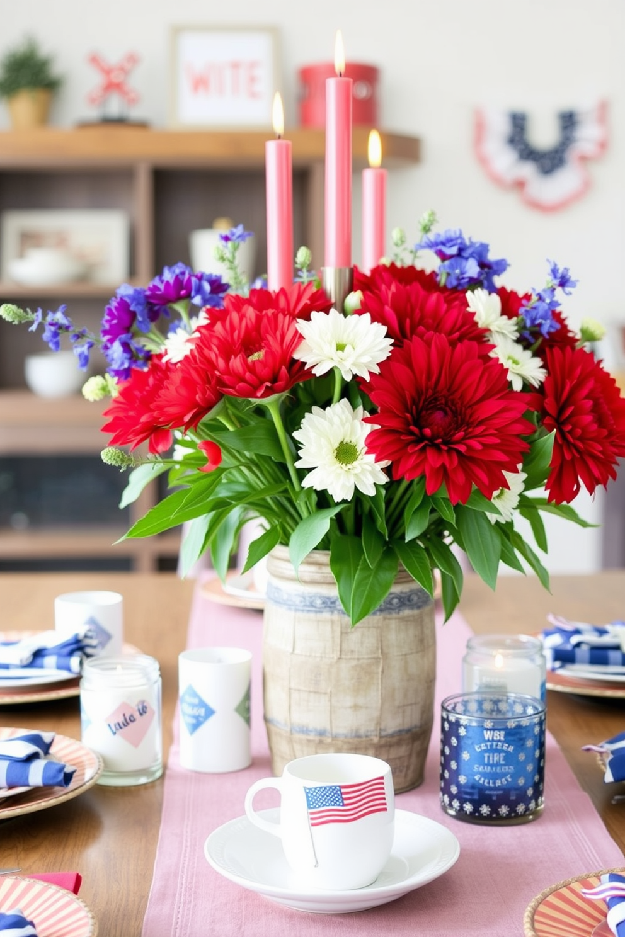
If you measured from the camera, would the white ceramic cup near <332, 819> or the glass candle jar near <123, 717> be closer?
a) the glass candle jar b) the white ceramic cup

b)

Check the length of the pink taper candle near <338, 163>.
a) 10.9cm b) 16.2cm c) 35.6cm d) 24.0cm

b)

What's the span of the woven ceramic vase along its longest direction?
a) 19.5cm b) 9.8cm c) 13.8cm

a)

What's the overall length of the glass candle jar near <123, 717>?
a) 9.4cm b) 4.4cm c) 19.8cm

a)

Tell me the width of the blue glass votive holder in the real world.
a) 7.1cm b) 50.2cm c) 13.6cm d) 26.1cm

a)

